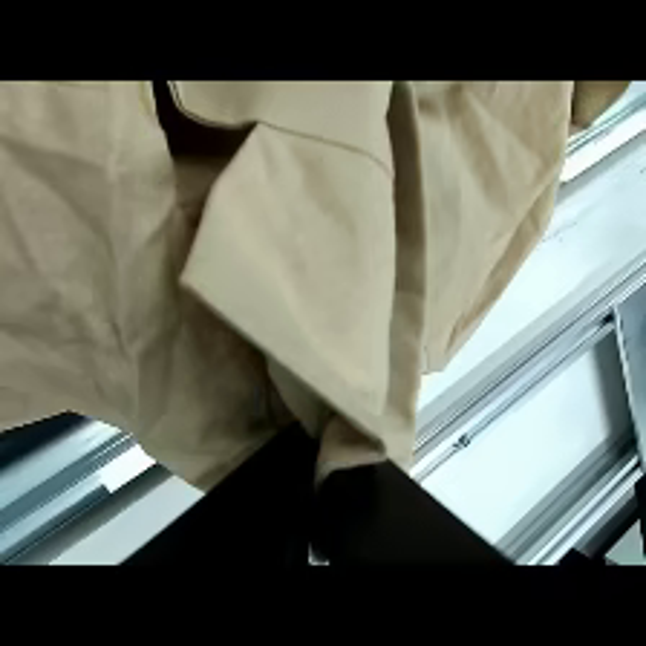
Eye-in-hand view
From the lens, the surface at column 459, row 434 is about 15.7 inches away.
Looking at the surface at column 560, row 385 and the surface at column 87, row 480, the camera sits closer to the surface at column 87, row 480.
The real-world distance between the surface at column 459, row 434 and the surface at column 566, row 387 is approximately 4.0 inches.
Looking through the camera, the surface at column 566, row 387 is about 17.8 inches away.
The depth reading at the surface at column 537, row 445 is 17.8 inches.
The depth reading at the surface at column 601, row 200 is 16.6 inches.
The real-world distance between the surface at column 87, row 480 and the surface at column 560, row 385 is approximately 12.0 inches.
